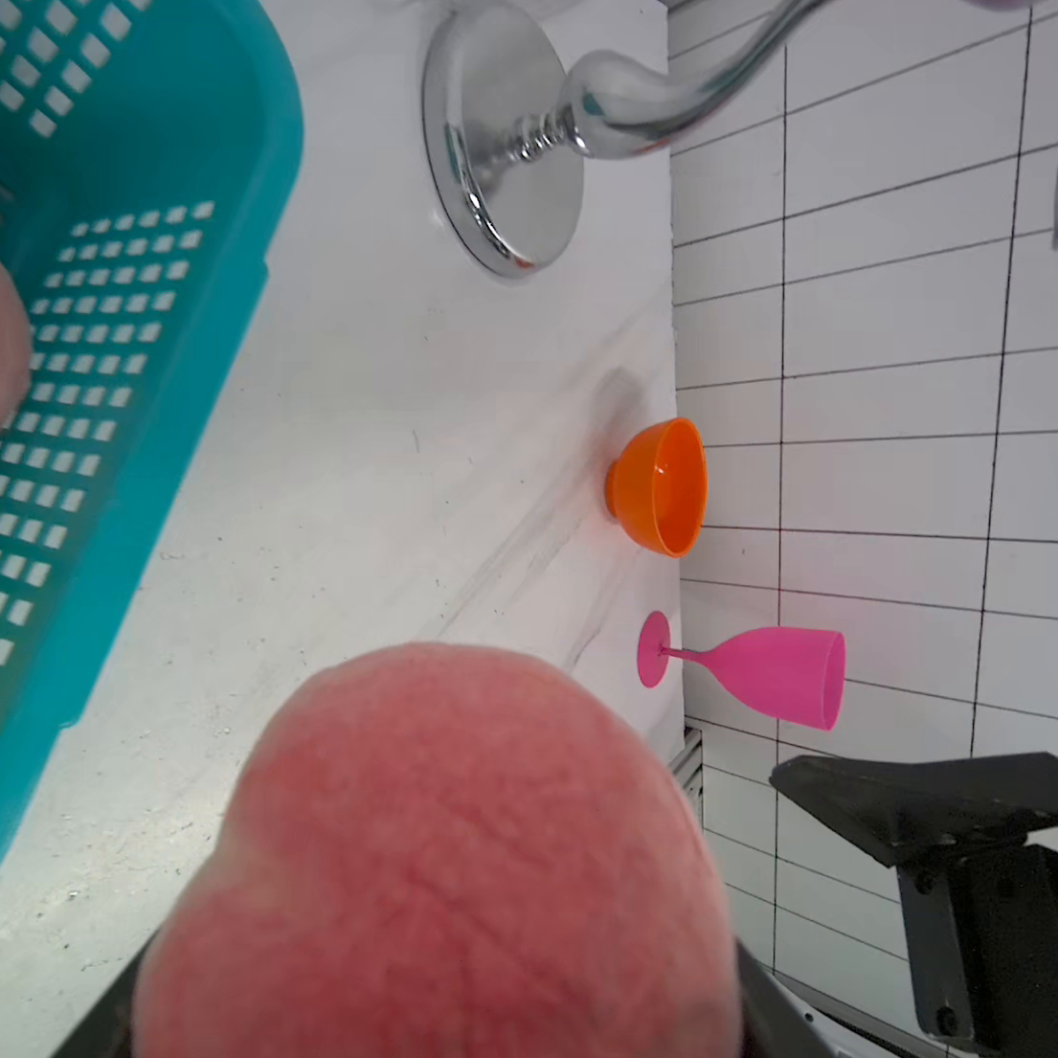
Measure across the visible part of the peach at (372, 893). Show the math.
True span ~ 5.8 cm
Endpoints: (182, 893), (722, 893)
Span in pixels = 722 - 182 = 540 px
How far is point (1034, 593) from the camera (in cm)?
53.7
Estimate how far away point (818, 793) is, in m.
0.21
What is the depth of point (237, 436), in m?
0.31
